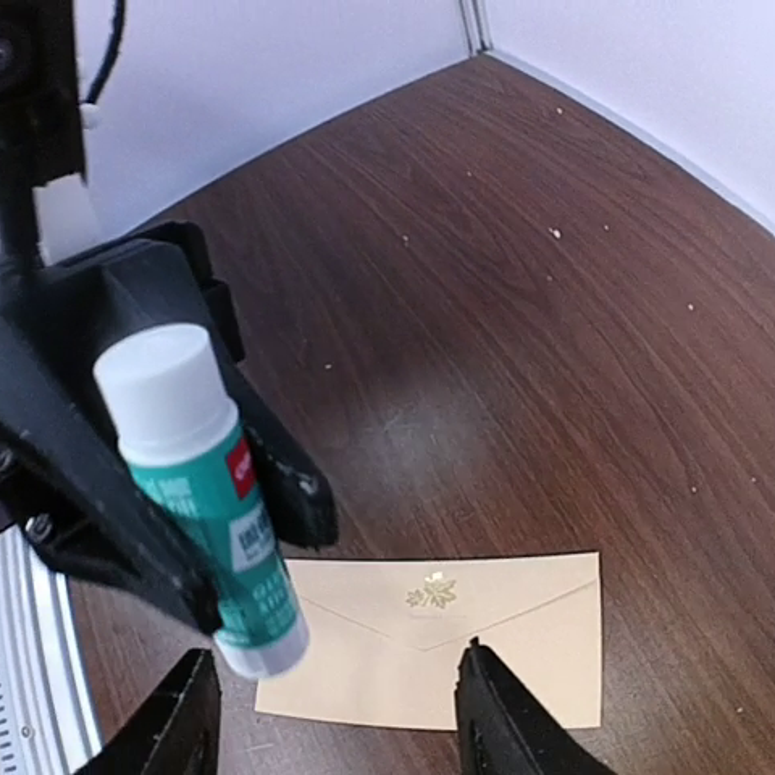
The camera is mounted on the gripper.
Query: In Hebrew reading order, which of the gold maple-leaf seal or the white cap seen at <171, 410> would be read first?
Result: the gold maple-leaf seal
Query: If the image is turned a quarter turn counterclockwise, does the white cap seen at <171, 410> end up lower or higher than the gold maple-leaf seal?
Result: lower
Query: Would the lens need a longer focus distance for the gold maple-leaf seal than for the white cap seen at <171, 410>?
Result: yes
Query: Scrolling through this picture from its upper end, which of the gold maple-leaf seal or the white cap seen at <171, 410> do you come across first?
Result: the white cap
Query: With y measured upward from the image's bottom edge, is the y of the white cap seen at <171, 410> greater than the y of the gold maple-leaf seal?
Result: yes
